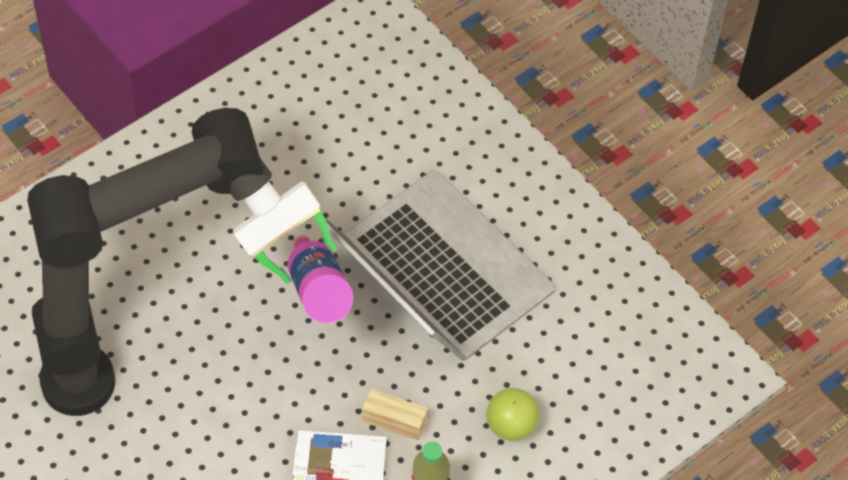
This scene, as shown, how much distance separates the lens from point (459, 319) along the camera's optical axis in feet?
11.24

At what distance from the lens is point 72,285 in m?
3.04

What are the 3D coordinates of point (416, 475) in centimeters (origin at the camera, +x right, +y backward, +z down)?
(-1.1, -315.8, 35.7)

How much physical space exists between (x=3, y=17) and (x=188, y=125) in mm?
1330

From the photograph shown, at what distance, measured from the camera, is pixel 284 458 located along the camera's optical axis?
10.826 feet

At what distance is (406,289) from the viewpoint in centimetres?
345.2

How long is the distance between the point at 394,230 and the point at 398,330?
186mm

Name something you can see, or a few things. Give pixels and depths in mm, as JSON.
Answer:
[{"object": "bottle", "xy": [319, 281], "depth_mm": 3099}]

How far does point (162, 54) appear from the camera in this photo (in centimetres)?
420.6

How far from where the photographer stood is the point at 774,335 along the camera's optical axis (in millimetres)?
4411

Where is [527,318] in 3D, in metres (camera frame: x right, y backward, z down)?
(0.171, -3.444, 0.130)

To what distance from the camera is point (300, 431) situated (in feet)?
10.85

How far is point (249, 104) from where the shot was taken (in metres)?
3.65

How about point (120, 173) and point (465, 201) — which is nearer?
point (120, 173)

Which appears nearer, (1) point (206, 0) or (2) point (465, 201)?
(2) point (465, 201)

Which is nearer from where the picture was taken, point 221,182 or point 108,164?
point 221,182

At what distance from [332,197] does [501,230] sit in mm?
294

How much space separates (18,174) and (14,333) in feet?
4.02
